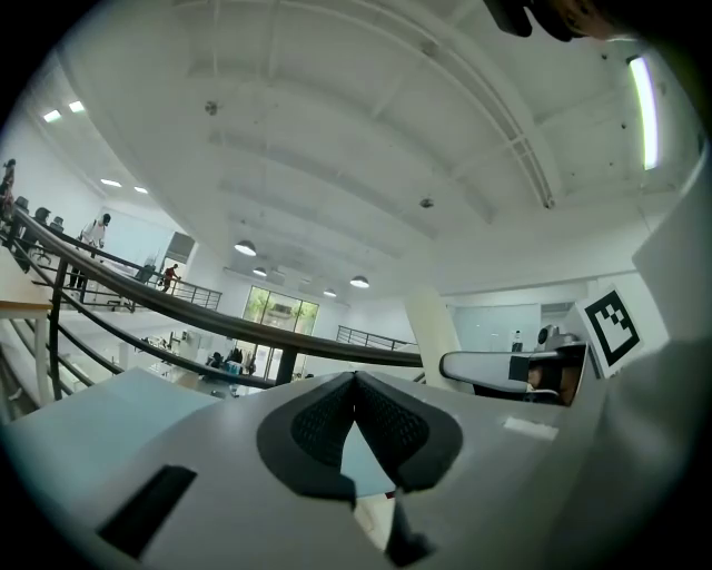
<question>When you look at this photo, can you tell me which of the two, point [344, 174] or point [402, 140], is positioned farther away from the camera that took it? Use a full sentence.</question>
<answer>Between point [344, 174] and point [402, 140], the one lying at greater depth is point [344, 174].</answer>
<question>When you look at this photo, can you tell me which of the two, point [431, 151] or point [487, 325], is positioned farther away from the camera that took it? Use a full sentence.</question>
<answer>Between point [431, 151] and point [487, 325], the one lying at greater depth is point [487, 325].</answer>
<question>From the camera's point of view, is point [286, 213] more than 6 m away? Reply YES or NO.</question>
<answer>NO.</answer>
<question>How far from the camera would you say point [275, 190] is? Use a full sentence.</question>
<answer>The camera sees point [275, 190] at a depth of 3.60 m.</answer>
